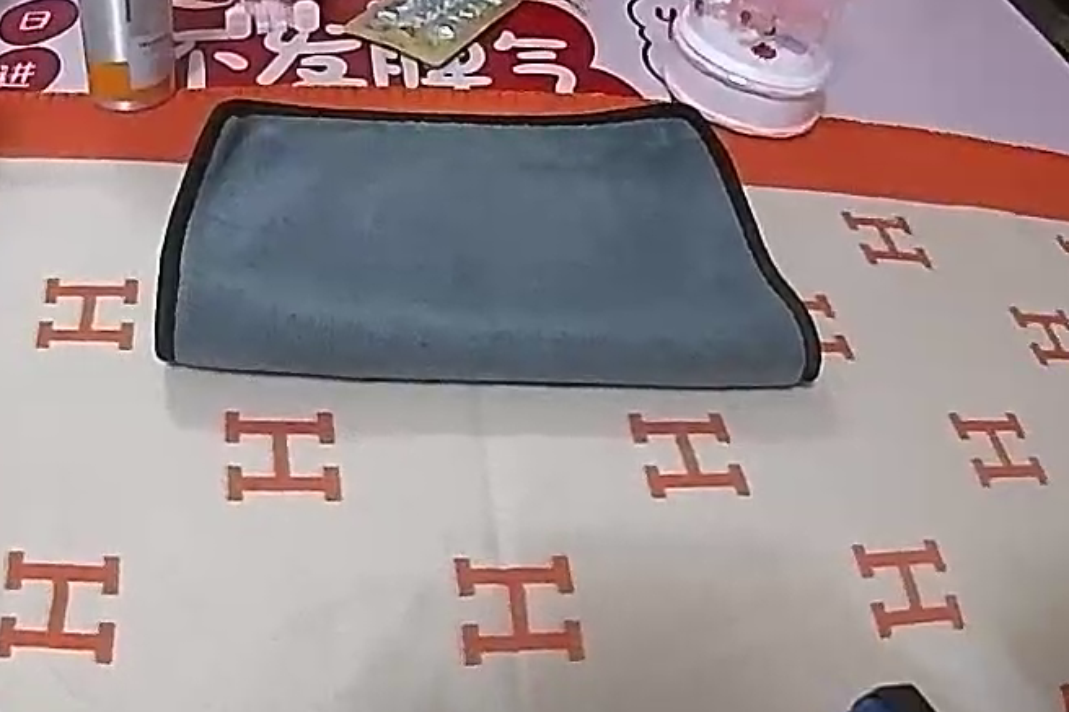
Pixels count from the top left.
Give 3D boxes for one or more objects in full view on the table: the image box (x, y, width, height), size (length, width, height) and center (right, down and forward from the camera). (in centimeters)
gray folded towel: [156, 101, 664, 288]; [29.1, 18.2, 3.0]; [-2.6, -6.1, 48.6] cm

